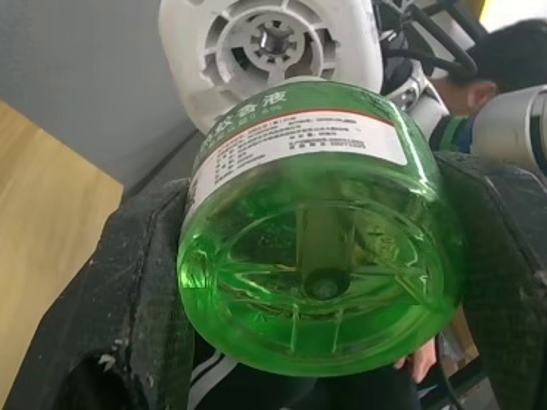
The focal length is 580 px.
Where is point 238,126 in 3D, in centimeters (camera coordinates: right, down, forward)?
(-0.6, -1.3, 9.4)

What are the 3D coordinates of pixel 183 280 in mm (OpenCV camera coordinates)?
(-13, 11, 86)

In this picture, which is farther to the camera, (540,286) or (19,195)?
(19,195)

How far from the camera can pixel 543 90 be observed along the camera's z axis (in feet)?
1.148

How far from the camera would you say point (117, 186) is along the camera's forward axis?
553 mm

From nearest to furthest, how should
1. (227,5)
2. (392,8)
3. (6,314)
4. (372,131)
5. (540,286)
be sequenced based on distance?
(540,286) → (372,131) → (227,5) → (392,8) → (6,314)

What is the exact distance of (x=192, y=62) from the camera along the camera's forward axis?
146 mm

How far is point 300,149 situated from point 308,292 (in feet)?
0.077

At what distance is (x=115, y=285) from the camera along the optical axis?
70 mm

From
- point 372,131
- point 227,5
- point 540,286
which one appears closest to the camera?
point 540,286

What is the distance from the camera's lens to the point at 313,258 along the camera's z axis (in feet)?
0.290

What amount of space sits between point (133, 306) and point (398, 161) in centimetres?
4.1

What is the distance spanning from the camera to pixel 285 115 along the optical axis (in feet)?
0.297

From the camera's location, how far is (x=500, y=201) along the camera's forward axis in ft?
0.250

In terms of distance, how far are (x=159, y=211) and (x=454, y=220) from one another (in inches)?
1.68

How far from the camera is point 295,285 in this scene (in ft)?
0.300

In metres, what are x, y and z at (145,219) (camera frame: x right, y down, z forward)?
(-0.019, 0.002, 0.085)

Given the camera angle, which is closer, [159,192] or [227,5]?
[159,192]

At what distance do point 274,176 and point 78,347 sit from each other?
0.033 m

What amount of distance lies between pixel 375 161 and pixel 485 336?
0.094ft

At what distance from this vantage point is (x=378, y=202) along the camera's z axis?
81 mm

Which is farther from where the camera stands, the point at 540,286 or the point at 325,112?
the point at 325,112
